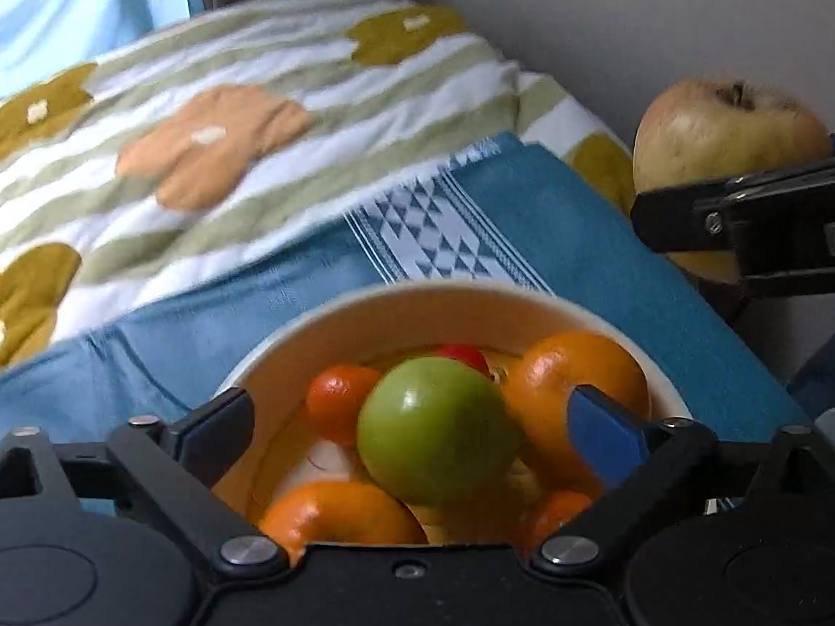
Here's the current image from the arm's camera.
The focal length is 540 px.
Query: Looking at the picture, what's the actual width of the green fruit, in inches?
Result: Probably around 2.2 in.
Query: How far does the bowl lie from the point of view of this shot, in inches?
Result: It's 9.5 in away.
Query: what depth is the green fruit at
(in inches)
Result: Somewhere near 6.7 in.
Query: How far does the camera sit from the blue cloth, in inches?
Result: Estimated at 10.2 in.
